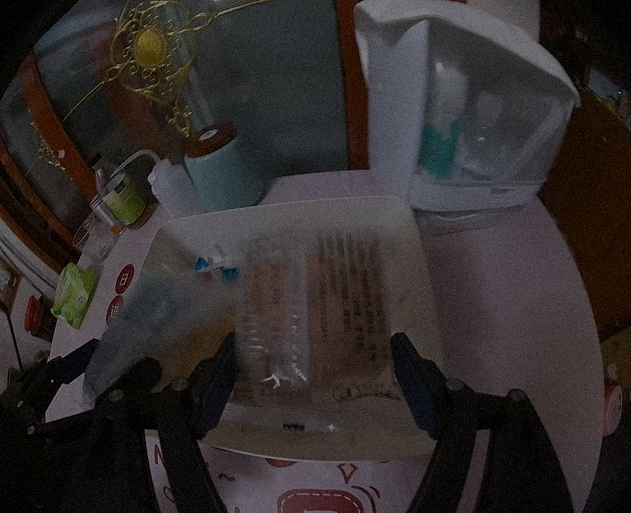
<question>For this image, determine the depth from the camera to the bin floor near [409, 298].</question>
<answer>That's 232 millimetres.</answer>
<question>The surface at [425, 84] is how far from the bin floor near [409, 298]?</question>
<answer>Best guess: 202 millimetres.</answer>
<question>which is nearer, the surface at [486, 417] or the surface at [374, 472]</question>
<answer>That would be the surface at [486, 417].</answer>
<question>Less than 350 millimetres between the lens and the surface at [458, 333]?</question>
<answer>Yes</answer>
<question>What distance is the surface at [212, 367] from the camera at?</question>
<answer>I'd say 82 millimetres.</answer>
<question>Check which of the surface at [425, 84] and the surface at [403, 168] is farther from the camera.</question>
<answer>I'd go with the surface at [403, 168].</answer>
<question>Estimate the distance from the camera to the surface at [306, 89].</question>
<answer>I'd estimate 312 millimetres.</answer>
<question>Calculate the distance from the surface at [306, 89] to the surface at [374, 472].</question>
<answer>Best guess: 524 millimetres.</answer>
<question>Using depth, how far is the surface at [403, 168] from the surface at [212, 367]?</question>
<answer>Just about 235 millimetres.</answer>
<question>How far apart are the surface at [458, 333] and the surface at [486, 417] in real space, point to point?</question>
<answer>Around 215 millimetres, point to point.</answer>
